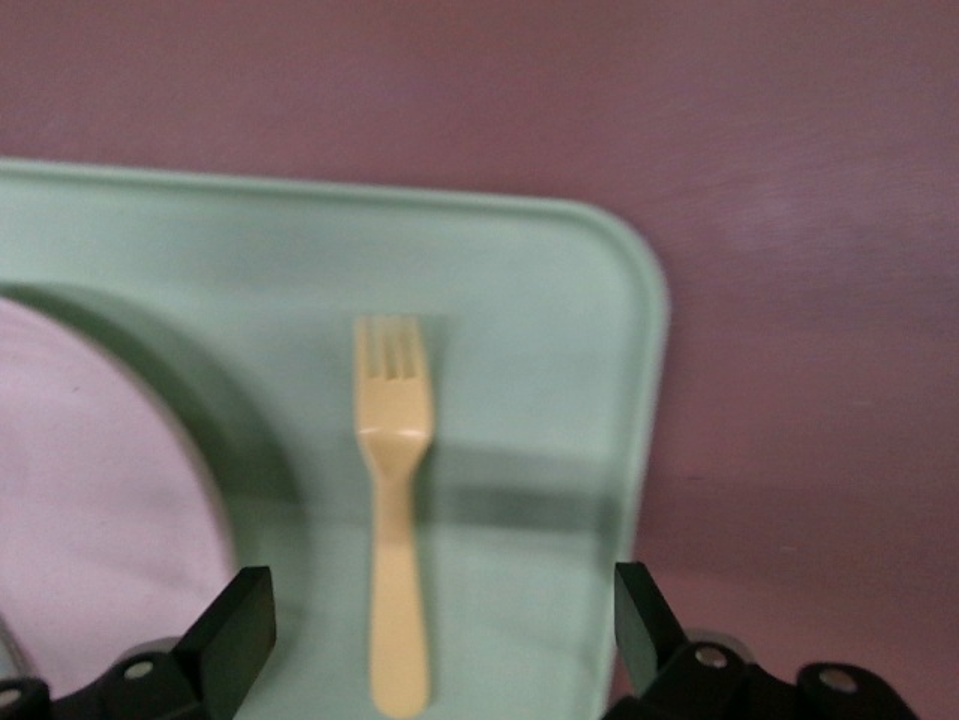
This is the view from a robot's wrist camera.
Lining my fingers up with the plate near (117, 551) takes a sideways move of 13.4 cm to the left.
In the wrist camera view, aligning the jaws with the fork near (394, 396) takes a move of 1.9 cm to the left and 4.4 cm up.
For the fingers to line up with the tray near (228, 285), the hand should shift 7.7 cm to the left.
Along the tool axis, the tray near (228, 285) sits beyond the tool tip by 4.6 cm.
The end-effector-frame vertical offset from the gripper line to the tray near (228, 285) comes out to 8.1 cm up.
The fingertips would come level with the plate near (117, 551) after a forward move of 6.3 cm.
